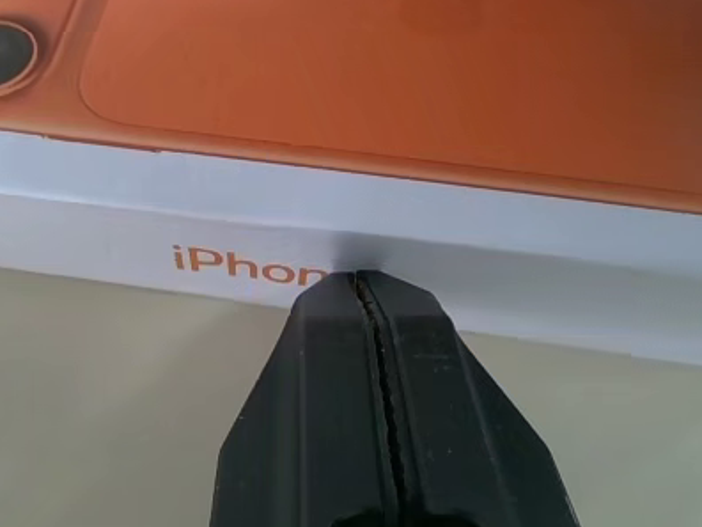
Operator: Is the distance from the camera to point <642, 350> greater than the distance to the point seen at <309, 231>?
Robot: Yes.
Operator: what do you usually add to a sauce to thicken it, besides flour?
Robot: cornstarch mixed with cold water
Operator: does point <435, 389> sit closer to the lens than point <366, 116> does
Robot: Yes.
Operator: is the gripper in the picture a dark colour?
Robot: yes, it's black
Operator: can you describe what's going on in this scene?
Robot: a white box with an orange phone pictured on its top sits on a pale beige surface. a black gripper with its fingers together reaches in from the bottom, partly covering the orange lettering on the side of the box.
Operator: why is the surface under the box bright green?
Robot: the surface isn't bright green, it's a plain beige.
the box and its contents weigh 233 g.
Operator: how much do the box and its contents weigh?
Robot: the box and its contents weigh 233 g.
